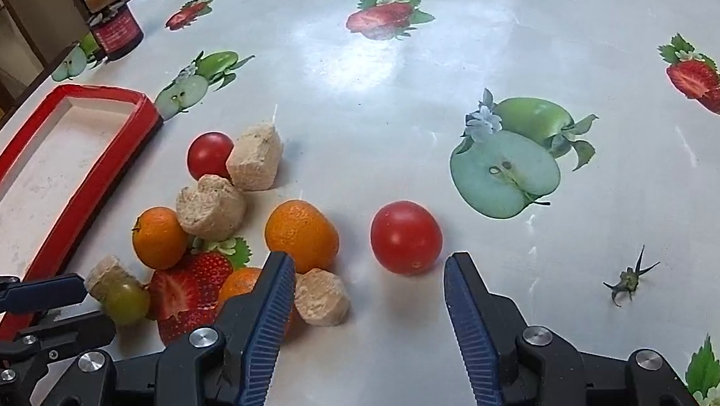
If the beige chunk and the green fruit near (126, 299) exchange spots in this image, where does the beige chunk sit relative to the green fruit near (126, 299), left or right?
left

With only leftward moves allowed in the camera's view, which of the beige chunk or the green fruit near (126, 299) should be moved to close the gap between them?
the beige chunk

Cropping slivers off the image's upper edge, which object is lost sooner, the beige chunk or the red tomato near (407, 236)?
the red tomato

